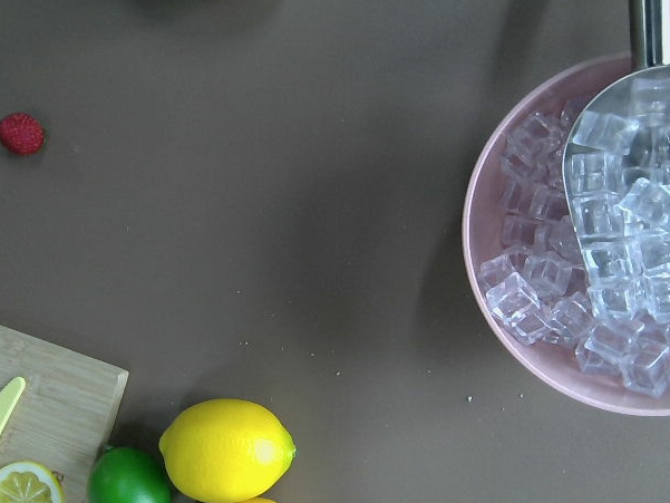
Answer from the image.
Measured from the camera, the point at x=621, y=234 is 0.29 m away.
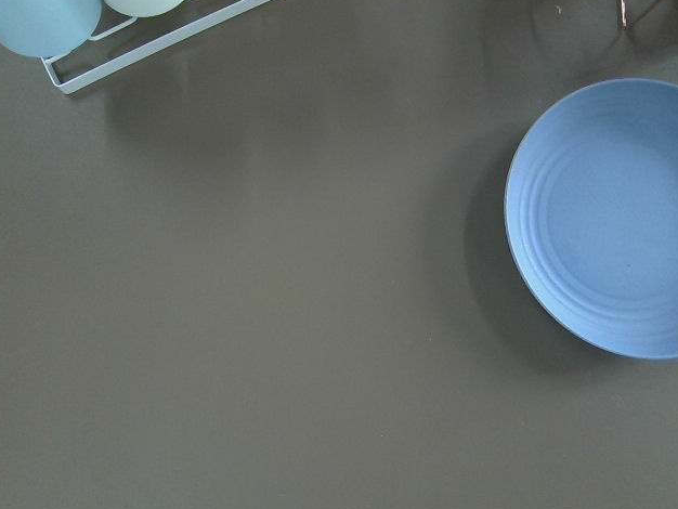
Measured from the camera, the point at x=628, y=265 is 0.41 m away.
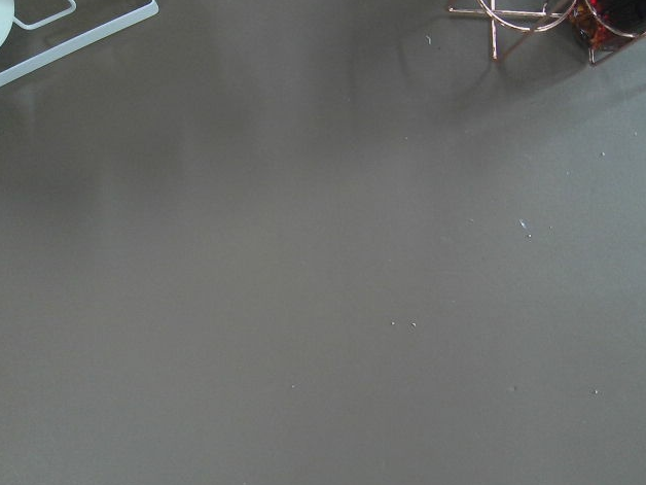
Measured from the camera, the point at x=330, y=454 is 0.38 m away.
